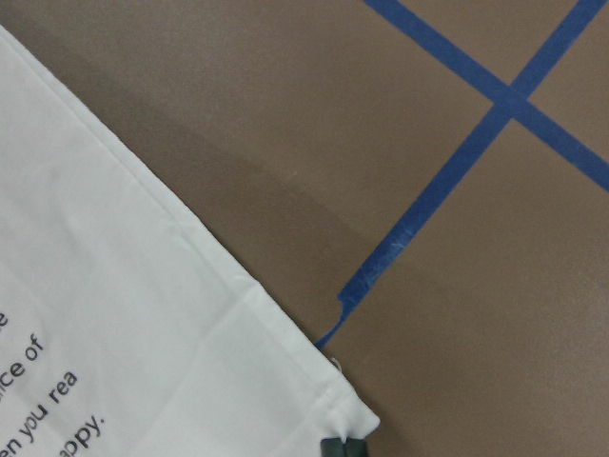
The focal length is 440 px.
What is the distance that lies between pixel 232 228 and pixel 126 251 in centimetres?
5.1

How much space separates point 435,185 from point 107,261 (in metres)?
0.157

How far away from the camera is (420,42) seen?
0.666ft

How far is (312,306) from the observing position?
20.2 cm

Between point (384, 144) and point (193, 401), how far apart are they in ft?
0.477

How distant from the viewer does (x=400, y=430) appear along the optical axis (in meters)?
0.197

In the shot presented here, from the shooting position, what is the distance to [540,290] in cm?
19.5

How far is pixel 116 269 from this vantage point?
20.6 centimetres

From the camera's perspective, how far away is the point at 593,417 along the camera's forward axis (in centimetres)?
19.1

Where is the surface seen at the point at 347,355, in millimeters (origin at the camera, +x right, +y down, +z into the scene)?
(19, 58, 200)

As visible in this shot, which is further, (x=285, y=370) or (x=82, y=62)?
(x=82, y=62)

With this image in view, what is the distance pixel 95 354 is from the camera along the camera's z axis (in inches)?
8.15

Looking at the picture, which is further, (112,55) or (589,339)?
(112,55)

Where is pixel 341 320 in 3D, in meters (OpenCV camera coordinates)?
(0.016, 0.043, 0.201)

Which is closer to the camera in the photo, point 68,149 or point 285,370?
point 285,370

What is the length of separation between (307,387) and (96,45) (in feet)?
0.626

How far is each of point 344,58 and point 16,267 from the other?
0.186 metres

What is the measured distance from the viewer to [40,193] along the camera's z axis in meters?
0.213

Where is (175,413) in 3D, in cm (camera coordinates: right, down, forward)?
(-5.9, 8.4, 19.9)

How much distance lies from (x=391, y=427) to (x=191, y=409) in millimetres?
90

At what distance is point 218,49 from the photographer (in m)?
0.211
